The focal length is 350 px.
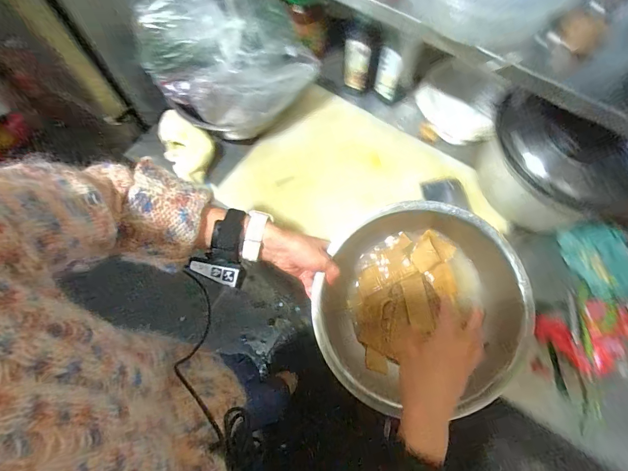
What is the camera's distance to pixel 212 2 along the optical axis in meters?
0.69

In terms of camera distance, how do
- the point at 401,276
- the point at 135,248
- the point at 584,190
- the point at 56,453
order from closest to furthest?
the point at 56,453 → the point at 135,248 → the point at 401,276 → the point at 584,190

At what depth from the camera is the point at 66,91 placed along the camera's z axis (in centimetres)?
78.8

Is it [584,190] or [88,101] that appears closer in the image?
[584,190]

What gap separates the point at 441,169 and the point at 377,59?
0.29 m

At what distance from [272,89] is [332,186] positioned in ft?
0.79

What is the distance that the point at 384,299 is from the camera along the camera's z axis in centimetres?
53.3

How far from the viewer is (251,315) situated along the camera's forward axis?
142.2 centimetres

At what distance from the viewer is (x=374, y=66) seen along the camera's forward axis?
800 millimetres

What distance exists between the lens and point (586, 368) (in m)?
0.60

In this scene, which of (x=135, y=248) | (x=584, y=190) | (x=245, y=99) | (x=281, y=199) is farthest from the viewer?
(x=281, y=199)

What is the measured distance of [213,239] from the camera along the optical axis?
451 mm

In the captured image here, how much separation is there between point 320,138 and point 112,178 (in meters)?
0.51

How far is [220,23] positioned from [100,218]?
52.3 cm

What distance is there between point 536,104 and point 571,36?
12.1 centimetres

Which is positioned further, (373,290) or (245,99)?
(245,99)

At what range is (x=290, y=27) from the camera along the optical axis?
0.78 metres

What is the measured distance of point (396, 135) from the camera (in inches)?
33.20

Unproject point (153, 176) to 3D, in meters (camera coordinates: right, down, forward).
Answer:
(-0.192, -0.072, 0.435)

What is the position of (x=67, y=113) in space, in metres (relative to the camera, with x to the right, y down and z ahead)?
(-0.562, -0.281, 0.842)

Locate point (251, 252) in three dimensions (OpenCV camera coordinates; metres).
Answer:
(-0.080, 0.023, 0.463)

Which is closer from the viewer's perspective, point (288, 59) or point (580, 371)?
point (580, 371)

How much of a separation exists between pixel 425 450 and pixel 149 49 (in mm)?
820
